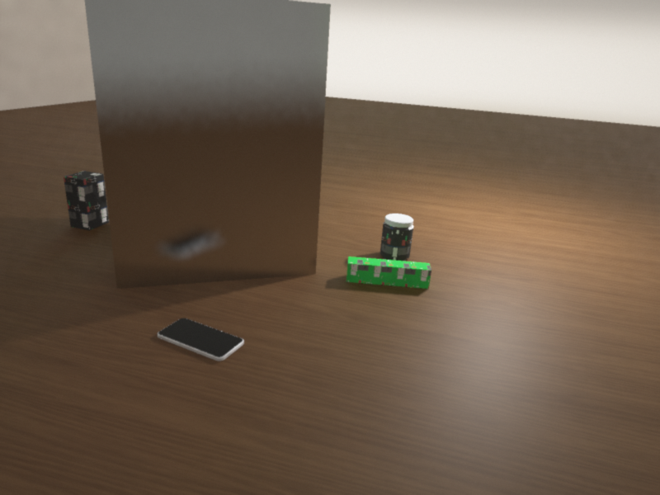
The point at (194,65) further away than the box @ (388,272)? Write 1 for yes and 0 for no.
0

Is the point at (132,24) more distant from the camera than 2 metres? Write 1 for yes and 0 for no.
0

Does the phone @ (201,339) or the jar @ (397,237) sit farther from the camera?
jar

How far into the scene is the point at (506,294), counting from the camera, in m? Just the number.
1.166

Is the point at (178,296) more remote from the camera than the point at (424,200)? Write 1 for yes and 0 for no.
0

